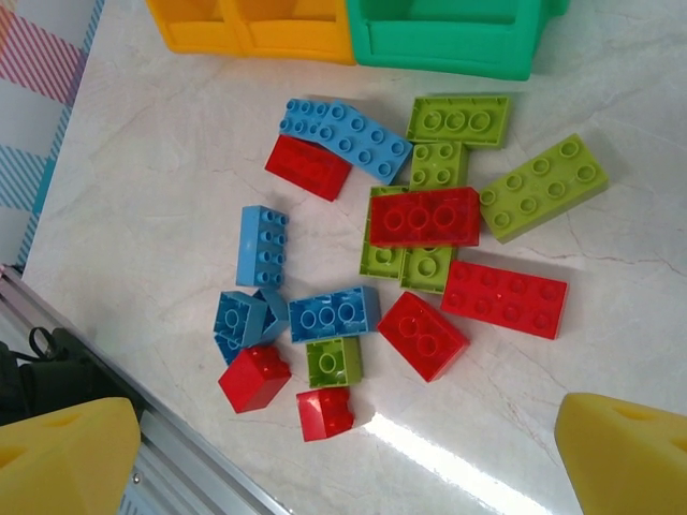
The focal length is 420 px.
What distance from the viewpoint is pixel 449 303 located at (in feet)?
0.817

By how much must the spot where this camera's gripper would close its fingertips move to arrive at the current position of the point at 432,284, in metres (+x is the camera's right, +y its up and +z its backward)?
(0.058, 0.019, -0.176)

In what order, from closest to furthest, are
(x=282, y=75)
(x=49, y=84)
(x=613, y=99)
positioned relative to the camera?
(x=613, y=99), (x=282, y=75), (x=49, y=84)

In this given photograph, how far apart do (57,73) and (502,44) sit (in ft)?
2.173

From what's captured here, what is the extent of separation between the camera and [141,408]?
417 millimetres

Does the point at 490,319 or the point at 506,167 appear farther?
the point at 506,167

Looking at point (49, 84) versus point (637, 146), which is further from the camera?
point (49, 84)

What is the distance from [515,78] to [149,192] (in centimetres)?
38.4

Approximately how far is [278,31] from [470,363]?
11.16 inches

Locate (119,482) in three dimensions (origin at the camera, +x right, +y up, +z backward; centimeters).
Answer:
(-4.6, -4.7, -8.7)

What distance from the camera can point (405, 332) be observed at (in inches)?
10.26

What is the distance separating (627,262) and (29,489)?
25.9cm

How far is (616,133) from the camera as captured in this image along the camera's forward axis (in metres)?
0.234

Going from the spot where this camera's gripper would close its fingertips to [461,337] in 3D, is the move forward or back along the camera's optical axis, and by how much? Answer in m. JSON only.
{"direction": "forward", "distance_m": 0.156}

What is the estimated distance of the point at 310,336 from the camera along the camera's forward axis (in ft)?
0.998

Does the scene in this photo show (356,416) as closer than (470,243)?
No

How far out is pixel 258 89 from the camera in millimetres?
395

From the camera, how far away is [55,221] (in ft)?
1.890

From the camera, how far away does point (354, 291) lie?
0.930ft

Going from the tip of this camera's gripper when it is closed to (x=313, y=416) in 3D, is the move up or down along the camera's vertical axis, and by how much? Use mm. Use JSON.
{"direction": "down", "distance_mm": 69}

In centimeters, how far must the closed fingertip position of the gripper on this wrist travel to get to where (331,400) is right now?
19.4

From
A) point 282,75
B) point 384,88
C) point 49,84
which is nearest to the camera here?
point 384,88

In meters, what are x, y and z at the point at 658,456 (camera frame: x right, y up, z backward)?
(0.049, -0.030, -0.064)

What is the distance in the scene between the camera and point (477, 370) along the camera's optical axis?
0.840 feet

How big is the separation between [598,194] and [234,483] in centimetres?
33.8

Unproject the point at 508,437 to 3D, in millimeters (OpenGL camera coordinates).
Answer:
(98, -103, -241)

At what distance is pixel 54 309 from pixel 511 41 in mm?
591
